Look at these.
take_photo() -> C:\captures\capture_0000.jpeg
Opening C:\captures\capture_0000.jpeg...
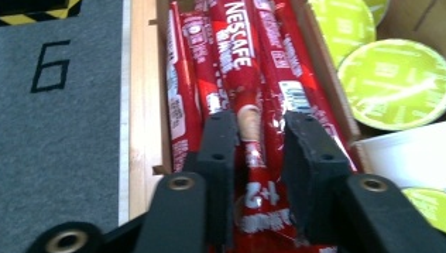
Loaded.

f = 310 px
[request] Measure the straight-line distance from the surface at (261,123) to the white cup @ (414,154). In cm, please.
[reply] 6.9 cm.
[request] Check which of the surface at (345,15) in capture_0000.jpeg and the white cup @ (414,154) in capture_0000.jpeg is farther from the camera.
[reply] The surface at (345,15) in capture_0000.jpeg.
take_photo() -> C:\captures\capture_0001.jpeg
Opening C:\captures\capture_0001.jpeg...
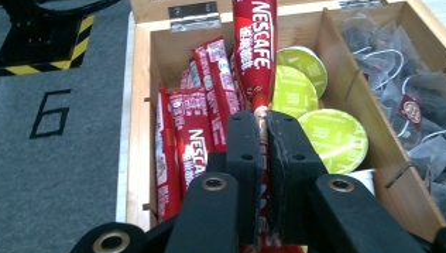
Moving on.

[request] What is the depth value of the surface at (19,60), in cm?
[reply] 126.4 cm.
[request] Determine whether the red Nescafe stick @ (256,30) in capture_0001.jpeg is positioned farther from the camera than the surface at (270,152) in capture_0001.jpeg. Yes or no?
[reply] Yes.
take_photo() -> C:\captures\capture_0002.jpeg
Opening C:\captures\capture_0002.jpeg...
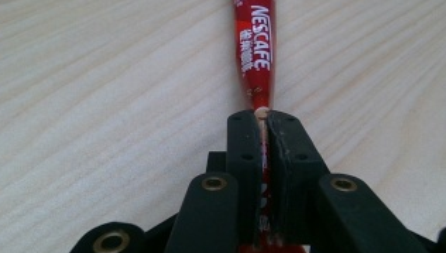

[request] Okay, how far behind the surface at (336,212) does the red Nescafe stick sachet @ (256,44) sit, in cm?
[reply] 5.8 cm.
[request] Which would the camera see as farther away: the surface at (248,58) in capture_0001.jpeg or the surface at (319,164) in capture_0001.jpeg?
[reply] The surface at (248,58) in capture_0001.jpeg.
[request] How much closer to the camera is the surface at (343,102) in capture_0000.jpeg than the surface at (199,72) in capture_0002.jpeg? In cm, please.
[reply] 2.6 cm.
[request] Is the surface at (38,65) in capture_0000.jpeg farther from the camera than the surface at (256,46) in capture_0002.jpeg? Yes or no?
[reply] Yes.
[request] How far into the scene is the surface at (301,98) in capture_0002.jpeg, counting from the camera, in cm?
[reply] 13.6 cm.
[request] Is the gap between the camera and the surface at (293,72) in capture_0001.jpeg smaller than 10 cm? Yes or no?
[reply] No.
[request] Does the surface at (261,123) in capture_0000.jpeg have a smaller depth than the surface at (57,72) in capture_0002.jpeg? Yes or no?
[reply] Yes.
